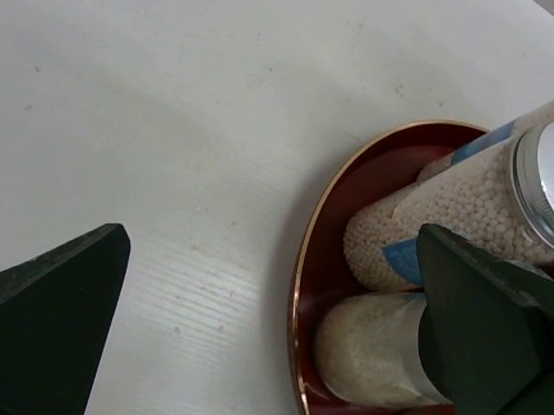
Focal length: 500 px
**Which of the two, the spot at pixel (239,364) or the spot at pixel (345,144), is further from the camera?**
The spot at pixel (345,144).

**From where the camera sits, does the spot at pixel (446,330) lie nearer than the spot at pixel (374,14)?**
Yes.

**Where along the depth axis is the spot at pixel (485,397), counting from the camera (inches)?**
4.0 inches.

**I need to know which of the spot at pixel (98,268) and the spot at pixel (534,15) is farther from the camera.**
The spot at pixel (534,15).

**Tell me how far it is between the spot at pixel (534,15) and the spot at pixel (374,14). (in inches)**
8.6 inches.

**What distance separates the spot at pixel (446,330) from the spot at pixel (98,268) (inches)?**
3.5 inches.

